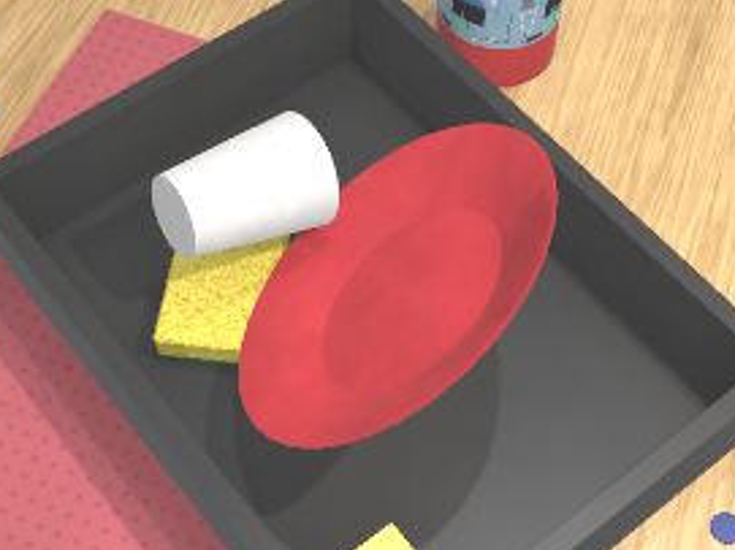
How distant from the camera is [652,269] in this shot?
72.7 centimetres

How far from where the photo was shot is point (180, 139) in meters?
0.84

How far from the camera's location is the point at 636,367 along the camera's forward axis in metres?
0.76

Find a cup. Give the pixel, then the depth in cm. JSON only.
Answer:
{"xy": [248, 188], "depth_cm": 70.9}

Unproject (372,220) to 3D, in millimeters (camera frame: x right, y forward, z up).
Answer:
(4, 759, 33)

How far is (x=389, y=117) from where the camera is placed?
87.1 centimetres

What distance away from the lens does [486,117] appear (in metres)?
0.80

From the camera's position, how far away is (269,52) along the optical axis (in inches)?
33.03

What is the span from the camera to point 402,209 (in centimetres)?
74.9

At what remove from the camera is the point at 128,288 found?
798mm
